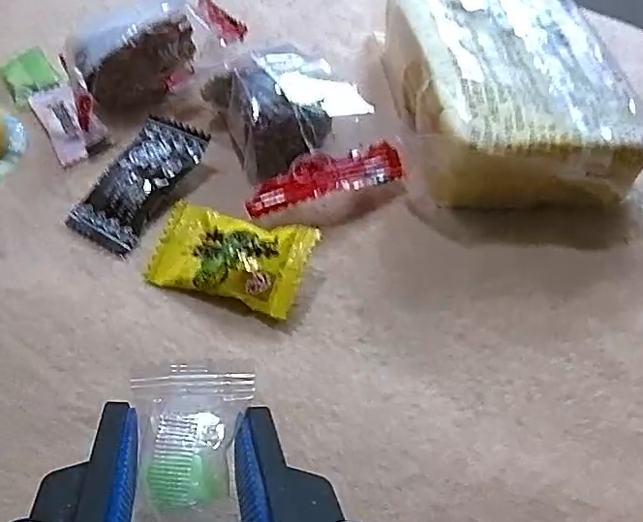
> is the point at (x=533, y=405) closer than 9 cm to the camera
no
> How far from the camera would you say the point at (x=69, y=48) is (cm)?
21.1
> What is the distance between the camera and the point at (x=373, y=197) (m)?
0.199
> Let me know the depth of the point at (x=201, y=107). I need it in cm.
22.7
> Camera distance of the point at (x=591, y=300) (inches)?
7.0
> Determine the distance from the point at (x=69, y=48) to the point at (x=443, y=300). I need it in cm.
16.9
